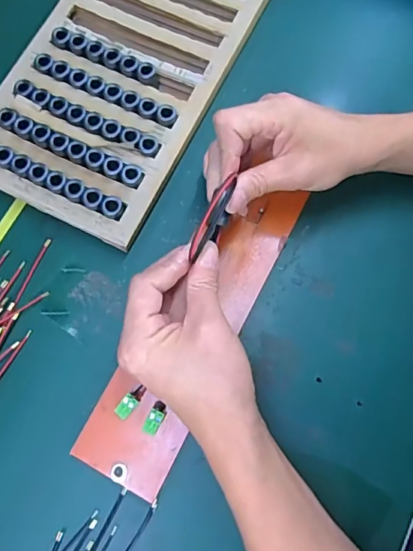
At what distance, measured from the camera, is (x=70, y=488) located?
379 mm

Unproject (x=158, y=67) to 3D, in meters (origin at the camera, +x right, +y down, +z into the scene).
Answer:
(-0.045, -0.192, 0.430)

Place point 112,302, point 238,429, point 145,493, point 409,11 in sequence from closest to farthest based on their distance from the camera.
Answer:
point 238,429, point 145,493, point 112,302, point 409,11

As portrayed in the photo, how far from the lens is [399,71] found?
1.717ft

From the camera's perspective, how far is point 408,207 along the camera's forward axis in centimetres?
42.1

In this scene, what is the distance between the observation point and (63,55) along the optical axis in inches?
16.78

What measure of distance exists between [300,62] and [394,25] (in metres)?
0.102

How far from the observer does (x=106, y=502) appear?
37.6cm

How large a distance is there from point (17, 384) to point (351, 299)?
0.925 feet

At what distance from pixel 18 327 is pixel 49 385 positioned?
2.11 inches

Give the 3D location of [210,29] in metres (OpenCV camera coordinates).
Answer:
(0.004, -0.232, 0.438)

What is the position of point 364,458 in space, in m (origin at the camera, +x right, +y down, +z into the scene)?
(0.119, 0.136, 0.383)

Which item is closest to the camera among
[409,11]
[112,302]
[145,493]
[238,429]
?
[238,429]

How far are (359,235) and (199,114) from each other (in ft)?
0.575

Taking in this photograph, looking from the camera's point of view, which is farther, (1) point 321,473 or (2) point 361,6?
(2) point 361,6

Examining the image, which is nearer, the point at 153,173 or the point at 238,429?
the point at 238,429

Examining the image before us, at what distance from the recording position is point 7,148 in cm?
40.7

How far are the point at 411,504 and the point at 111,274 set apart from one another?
0.287m

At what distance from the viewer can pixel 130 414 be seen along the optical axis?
374 mm

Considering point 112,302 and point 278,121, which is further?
point 112,302

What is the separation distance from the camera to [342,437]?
389 millimetres

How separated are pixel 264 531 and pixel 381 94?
460 mm

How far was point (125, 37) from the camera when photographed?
44.7 centimetres
